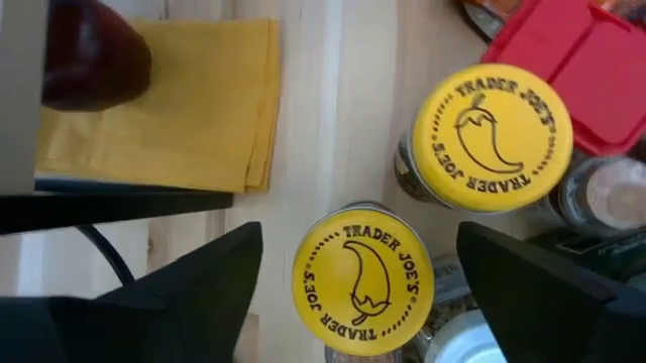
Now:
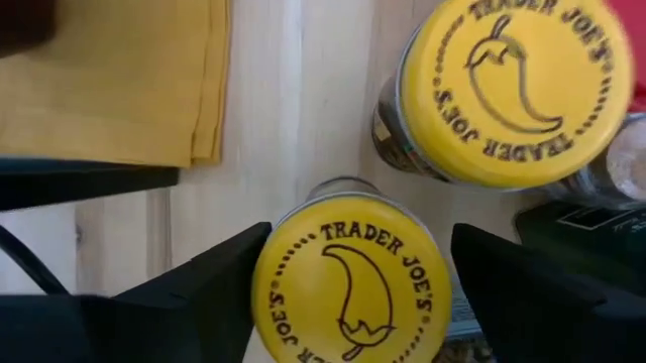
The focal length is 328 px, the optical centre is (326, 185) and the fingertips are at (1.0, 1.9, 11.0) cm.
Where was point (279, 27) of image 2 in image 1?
[319, 82]
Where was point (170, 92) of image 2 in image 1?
[231, 132]
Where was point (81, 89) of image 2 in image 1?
[164, 130]
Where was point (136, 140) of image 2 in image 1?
[202, 170]
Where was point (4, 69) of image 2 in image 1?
[110, 115]
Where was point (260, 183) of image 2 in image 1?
[299, 206]
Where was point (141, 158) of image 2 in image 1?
[205, 185]
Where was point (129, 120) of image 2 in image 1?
[198, 154]
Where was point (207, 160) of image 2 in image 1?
[257, 188]
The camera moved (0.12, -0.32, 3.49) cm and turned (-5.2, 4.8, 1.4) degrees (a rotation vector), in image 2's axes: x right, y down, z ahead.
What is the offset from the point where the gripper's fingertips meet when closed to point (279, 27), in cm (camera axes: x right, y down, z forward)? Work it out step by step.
Match in image 1: (319, 82)
Lens distortion: small
With the camera's turn undone = (319, 82) rotated by (5.2, -4.8, -1.4) degrees = (288, 48)
Shift in y = 48 - 27 = 21 px
Pixels from centre = 48 - 185 = -137 px
Depth = (focal length * move down - pixels from centre * move ahead) / shift = (328 * (-0.32) - (-137) * 3.49) / 21 = (-104.96 - (-478.13)) / 21 = 373.17 / 21 = 17.8 cm
Right of the camera = (x - centre x) * depth / focal length = (279 - 326) * 17.8 / 328 = -2.6 cm
Down from the camera = (y - centre y) * depth / focal length = (27 - 185) * 17.8 / 328 = -8.6 cm
From the fingertips = (right, down, depth) - fingertips = (-2.6, -8.6, 17.8) - (1.0, 1.9, 11.0) = (-3.6, -10.5, 6.8) cm
Would the fingertips close on that exact spot? no
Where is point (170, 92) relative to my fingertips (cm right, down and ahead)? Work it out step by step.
Match in image 1: (231, 132)
Lens distortion: small
With the camera's turn undone = (231, 132) rotated by (5.2, -4.8, -1.4) degrees = (197, 102)
Shift in x = 197 - 170 = 27 px
Pixels from centre = 197 - 326 = -129 px
Depth = (focal length * move right - pixels from centre * move ahead) / shift = (328 * 0.12 - (-129) * 3.49) / 27 = (39.36 - (-450.21)) / 27 = 489.57 / 27 = 18.1 cm
Right of the camera = (x - centre x) * depth / focal length = (170 - 326) * 18.1 / 328 = -8.6 cm
Down from the camera = (y - centre y) * depth / focal length = (92 - 185) * 18.1 / 328 = -5.1 cm
From the fingertips = (right, down, depth) - fingertips = (-8.6, -5.1, 18.1) - (1.0, 1.9, 11.0) = (-9.6, -7.0, 7.1) cm
Would the fingertips close on that exact spot? no
